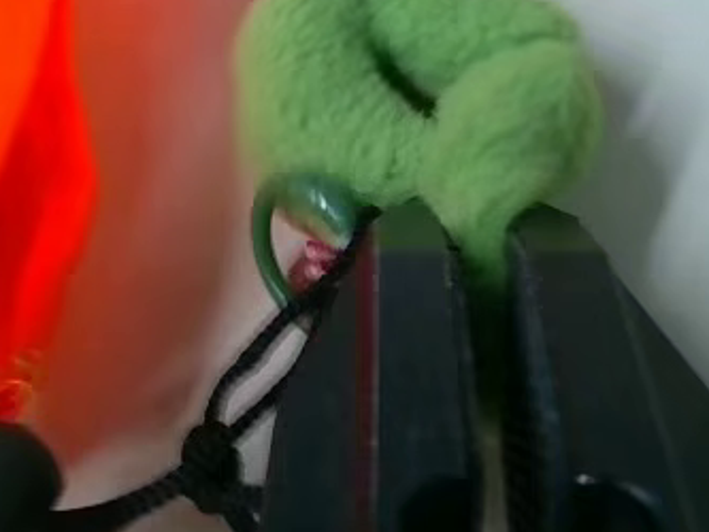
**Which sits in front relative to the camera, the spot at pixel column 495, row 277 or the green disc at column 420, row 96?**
spot at pixel column 495, row 277

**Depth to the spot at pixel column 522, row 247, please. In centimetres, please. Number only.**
7.7

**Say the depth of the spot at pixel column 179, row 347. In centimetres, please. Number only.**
10.9

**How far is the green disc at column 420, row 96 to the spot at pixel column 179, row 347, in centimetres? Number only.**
4.4

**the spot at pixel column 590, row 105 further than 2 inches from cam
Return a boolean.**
true

